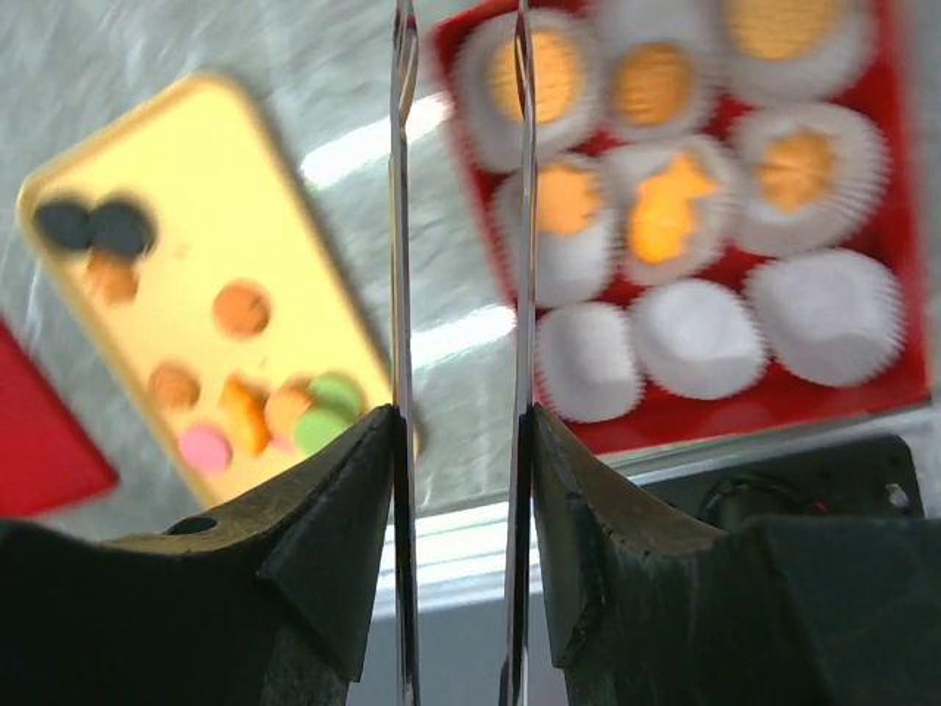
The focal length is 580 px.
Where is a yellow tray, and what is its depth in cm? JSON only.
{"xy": [197, 155], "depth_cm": 38.8}
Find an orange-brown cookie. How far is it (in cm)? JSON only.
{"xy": [240, 308], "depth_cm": 42.0}
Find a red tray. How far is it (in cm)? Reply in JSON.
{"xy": [782, 400], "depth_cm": 33.3}
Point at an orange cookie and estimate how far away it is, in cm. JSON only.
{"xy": [556, 62], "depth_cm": 31.1}
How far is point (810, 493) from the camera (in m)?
0.378
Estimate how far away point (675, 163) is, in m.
0.319
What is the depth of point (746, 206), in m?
0.323
